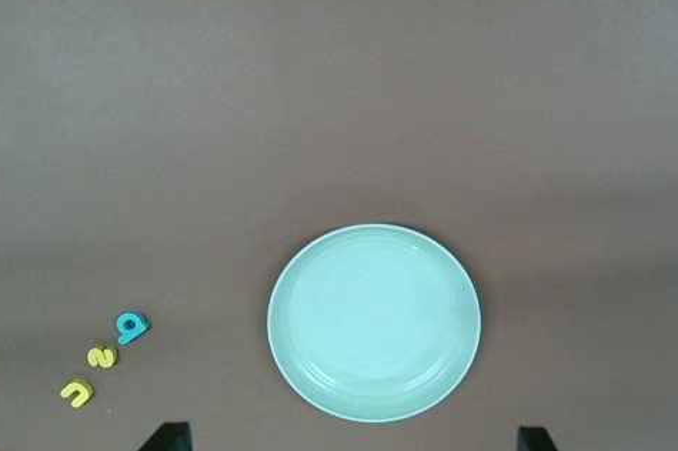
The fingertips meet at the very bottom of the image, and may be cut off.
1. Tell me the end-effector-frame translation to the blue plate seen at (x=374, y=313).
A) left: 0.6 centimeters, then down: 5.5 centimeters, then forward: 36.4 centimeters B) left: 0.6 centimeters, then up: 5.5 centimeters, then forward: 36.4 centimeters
A
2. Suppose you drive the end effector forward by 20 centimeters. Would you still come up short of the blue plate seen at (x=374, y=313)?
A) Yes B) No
A
